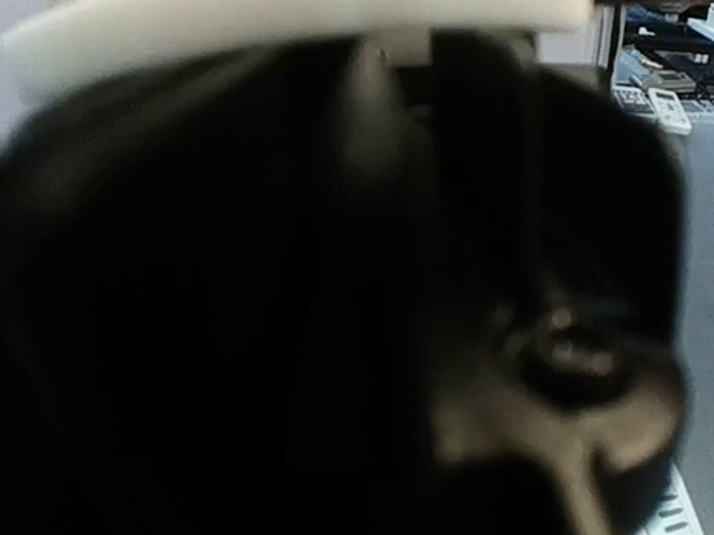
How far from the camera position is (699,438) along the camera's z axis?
0.991 ft

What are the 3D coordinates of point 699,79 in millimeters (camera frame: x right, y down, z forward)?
(646, -375, 783)

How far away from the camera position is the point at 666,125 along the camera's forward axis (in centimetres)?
61.1

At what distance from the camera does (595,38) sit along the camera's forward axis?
0.617 meters

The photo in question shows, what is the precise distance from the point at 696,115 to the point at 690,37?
1.567ft

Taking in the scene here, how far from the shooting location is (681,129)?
0.607 metres

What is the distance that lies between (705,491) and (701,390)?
0.294 feet

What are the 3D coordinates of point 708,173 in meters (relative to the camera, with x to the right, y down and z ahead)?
(0.449, -0.130, 0.543)

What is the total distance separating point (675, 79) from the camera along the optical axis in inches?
29.57

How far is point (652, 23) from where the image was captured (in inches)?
39.92

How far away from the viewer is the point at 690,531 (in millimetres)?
255

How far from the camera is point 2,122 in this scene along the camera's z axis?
2.128 ft

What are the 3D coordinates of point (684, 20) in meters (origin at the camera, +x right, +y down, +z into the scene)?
(0.838, -0.668, 1.042)

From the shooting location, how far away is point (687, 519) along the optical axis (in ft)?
0.858
